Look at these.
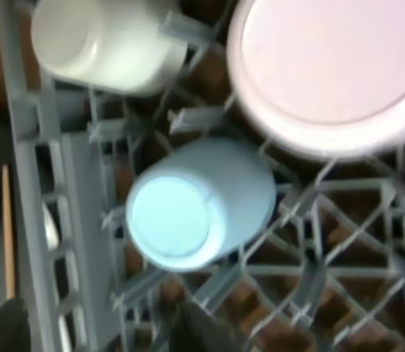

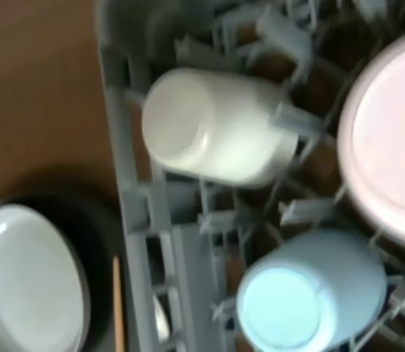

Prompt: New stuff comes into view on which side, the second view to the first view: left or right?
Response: right

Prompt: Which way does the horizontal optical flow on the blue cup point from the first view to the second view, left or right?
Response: right

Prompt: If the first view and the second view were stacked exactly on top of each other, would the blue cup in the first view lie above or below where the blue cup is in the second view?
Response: above

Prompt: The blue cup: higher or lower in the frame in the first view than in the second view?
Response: higher

